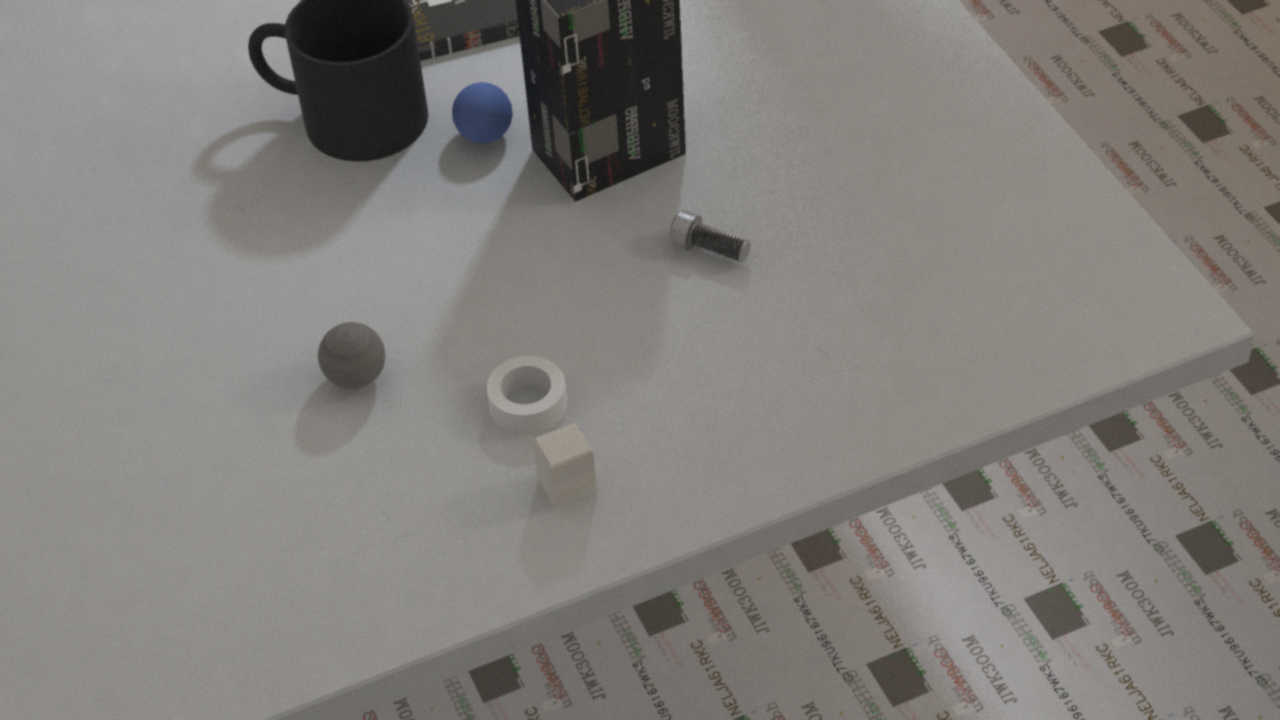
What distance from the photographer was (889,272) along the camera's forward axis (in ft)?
4.73

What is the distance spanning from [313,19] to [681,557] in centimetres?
49.9

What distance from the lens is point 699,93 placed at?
156.8cm

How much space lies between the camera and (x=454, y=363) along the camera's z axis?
4.607 ft

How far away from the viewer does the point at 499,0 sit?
1.62 metres

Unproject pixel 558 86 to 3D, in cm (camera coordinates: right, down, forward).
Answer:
(-5.4, -18.0, 143.0)

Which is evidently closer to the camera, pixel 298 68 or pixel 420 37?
pixel 298 68

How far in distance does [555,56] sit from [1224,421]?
1.06 meters

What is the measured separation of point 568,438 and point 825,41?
0.45m

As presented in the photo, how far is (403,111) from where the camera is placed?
4.986 feet

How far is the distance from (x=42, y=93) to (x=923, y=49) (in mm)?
647

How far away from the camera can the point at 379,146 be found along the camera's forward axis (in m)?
1.53

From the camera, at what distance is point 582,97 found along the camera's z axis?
4.707 ft

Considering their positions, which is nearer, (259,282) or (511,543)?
(511,543)

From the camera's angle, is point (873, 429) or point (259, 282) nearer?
point (873, 429)

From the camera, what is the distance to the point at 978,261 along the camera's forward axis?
144.4 cm

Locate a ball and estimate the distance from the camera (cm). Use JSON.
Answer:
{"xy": [482, 112], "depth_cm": 151.1}

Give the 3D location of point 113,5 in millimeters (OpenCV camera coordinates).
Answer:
(-403, -271, 1666)
